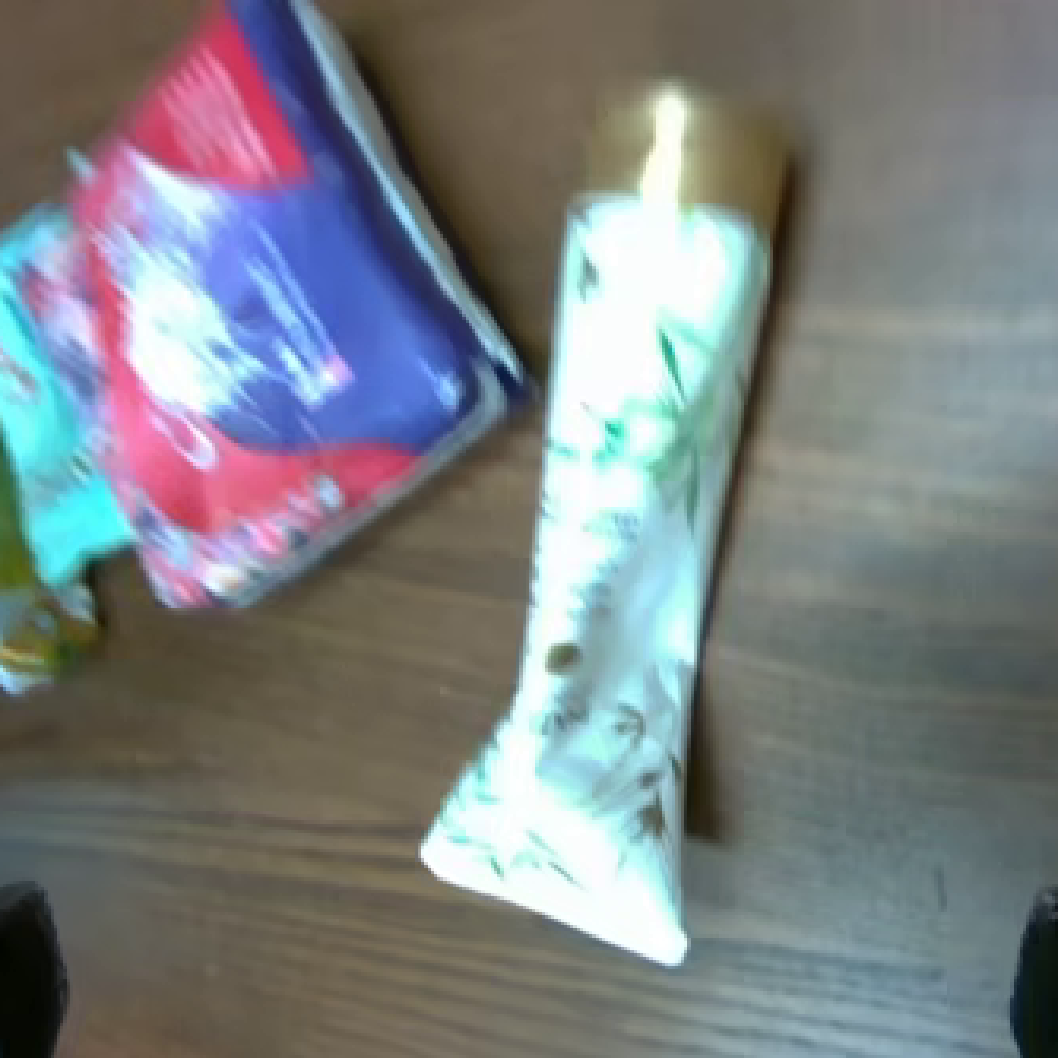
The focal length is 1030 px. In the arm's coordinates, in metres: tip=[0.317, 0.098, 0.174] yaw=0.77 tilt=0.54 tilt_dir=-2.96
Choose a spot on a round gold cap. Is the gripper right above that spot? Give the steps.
Round gold cap: pixel (685, 147)
Going straight down, the gripper lands at: (870, 612)
Error right in the picture ≈ -0.037 m
Error up in the picture ≈ 0.108 m
Picture right, in the arm's axes = (cos(yaw), sin(yaw)) = (cos(0.77), sin(0.77)) = (0.718, 0.696)
Picture up, in the arm's axes = (-sin(yaw), cos(yaw)) = (-0.696, 0.718)
Move = error right × picture right + error up × picture up = -0.037 × (0.718, 0.696) + 0.108 × (-0.696, 0.718) = (-0.102, 0.052) m
Goal = tip + move = (0.317, 0.098) + (-0.102, 0.052) = (0.215, 0.150) m
Length of the move = √((-0.102)² + 0.052²) = 0.114 m
Lined up (within 0.02 m)? 0.114 ≥ 0.02, so no
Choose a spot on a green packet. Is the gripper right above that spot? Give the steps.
Green packet: pixel (23, 622)
Going straight down, the gripper lands at: (870, 612)
Error right in the picture ≈ -0.287 m
Error up in the picture ≈ -0.024 m
Picture right, in the arm's axes = (cos(yaw), sin(yaw)) = (cos(0.77), sin(0.77)) = (0.718, 0.696)
Picture up, in the arm's axes = (-sin(yaw), cos(yaw)) = (-0.696, 0.718)
Move = error right × picture right + error up × picture up = -0.287 × (0.718, 0.696) + (-0.024) × (-0.696, 0.718) = (-0.189, -0.217) m
Goal = tip + move = (0.317, 0.098) + (-0.189, -0.217) = (0.128, -0.119) m
Length of the move = √((-0.189)² + (-0.217)²) = 0.288 m
Lined up (within 0.02 m)? 0.288 ≥ 0.02, so no
